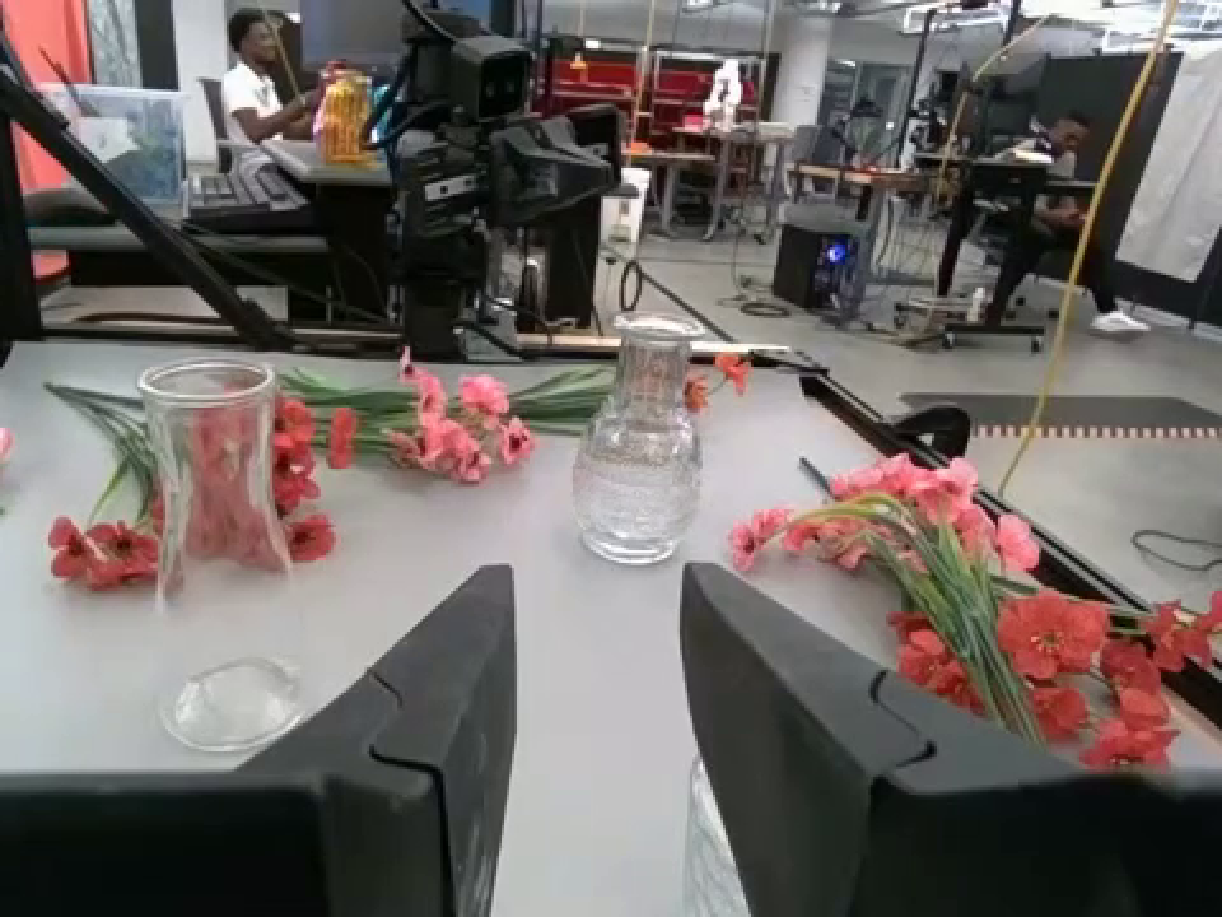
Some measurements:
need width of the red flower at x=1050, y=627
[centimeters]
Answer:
4.5 cm or so.
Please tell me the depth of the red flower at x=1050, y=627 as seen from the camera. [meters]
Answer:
It's 0.360 m away.
